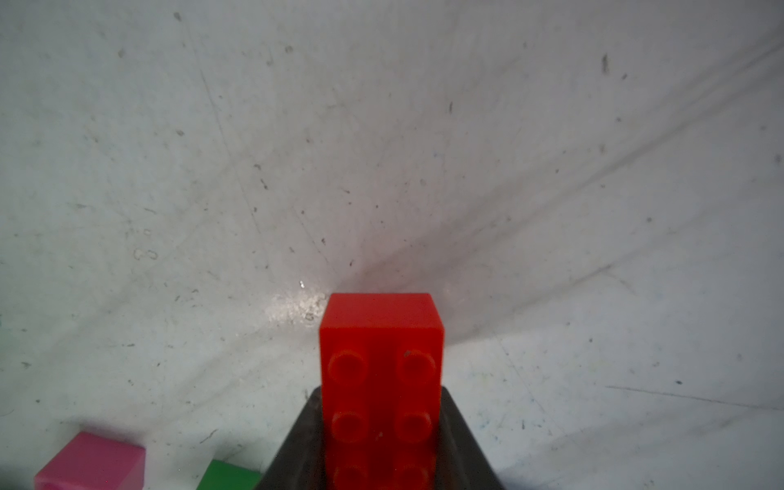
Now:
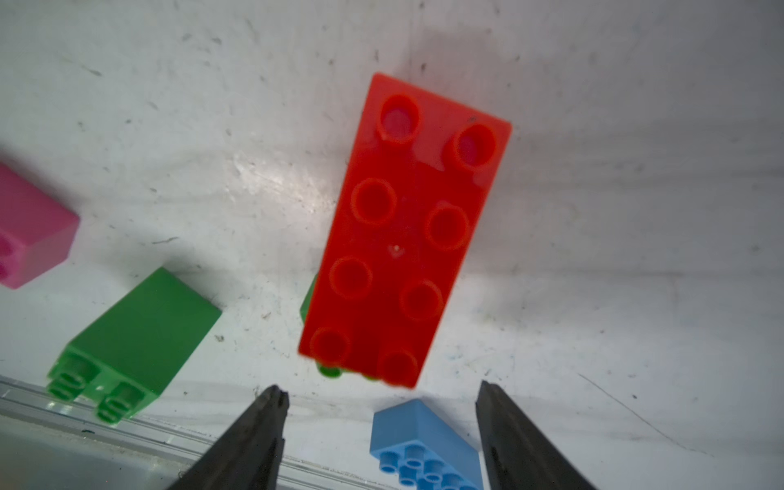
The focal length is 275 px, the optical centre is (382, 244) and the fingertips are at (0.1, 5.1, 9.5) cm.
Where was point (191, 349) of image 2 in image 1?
out of view
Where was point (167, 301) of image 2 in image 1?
[225, 487]
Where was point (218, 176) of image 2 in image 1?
[226, 370]
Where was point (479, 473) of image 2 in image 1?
out of view
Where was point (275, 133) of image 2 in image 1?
[252, 324]
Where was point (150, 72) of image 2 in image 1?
[163, 327]
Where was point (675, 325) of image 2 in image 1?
[649, 302]
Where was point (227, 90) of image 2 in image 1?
[212, 314]
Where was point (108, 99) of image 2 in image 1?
[142, 357]
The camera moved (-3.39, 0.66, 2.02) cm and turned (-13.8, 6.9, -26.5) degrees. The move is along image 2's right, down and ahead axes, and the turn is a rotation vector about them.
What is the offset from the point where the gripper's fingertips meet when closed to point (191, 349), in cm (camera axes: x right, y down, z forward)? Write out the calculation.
Match in image 1: out of view, so can't triangulate
Estimated depth ~ 11.0 cm
Right of the camera ~ -7.6 cm
Down from the camera ~ 3.9 cm
From the fingertips = (right, down, depth) - fingertips = (-7.6, 3.9, 11.0) - (0.1, 5.1, 9.5) = (-7.7, -1.2, 1.5) cm
Between the fingers? no
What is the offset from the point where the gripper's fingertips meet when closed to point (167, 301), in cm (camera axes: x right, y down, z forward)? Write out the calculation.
Match in image 1: (225, 487)
Lens distortion: small, but non-square pixels can throw off triangulation
Estimated depth ~ 11.0 cm
Right of the camera ~ -8.6 cm
Down from the camera ~ 2.1 cm
From the fingertips = (right, down, depth) - fingertips = (-8.6, 2.1, 11.0) - (0.1, 5.1, 9.5) = (-8.7, -3.0, 1.5) cm
Between the fingers? no
